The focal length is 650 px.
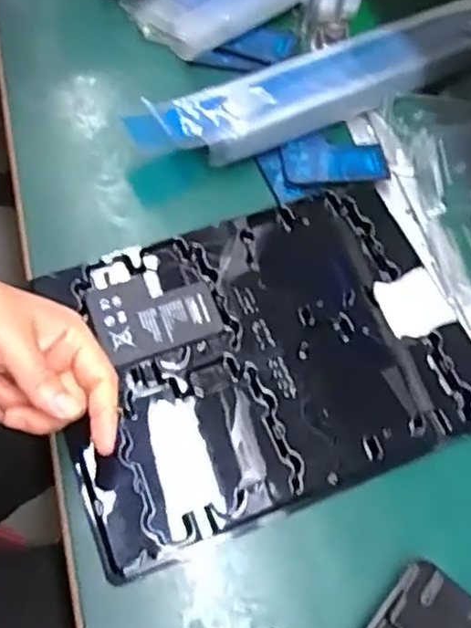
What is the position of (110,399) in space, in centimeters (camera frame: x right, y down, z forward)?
(-7.2, 4.7, 38.1)

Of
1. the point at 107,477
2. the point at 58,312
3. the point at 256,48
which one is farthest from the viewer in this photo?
the point at 256,48

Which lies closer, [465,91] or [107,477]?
[107,477]

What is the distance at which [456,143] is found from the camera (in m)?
0.554

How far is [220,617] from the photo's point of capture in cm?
41.9

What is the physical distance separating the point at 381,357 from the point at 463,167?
193 millimetres

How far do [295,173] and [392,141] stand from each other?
0.114 metres

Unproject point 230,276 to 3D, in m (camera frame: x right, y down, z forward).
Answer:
(-0.004, -0.030, 0.493)

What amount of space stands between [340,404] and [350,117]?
0.856ft

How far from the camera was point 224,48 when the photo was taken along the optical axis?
596 millimetres

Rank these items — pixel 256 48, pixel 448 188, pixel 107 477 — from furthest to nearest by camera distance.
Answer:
pixel 256 48 → pixel 448 188 → pixel 107 477

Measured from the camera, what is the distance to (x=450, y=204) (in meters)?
0.531

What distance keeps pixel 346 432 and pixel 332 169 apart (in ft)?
0.705

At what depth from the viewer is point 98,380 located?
0.383 metres

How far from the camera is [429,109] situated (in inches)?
22.37

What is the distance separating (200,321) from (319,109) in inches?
8.39

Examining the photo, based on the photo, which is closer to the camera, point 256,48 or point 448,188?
point 448,188

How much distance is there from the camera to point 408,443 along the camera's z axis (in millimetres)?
463

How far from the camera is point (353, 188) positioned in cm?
53.3

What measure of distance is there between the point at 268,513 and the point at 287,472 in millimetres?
29

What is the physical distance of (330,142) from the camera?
55.5 cm

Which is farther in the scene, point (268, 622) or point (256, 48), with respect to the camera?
point (256, 48)

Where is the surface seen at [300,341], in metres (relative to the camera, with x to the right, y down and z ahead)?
(0.047, 0.018, 0.485)
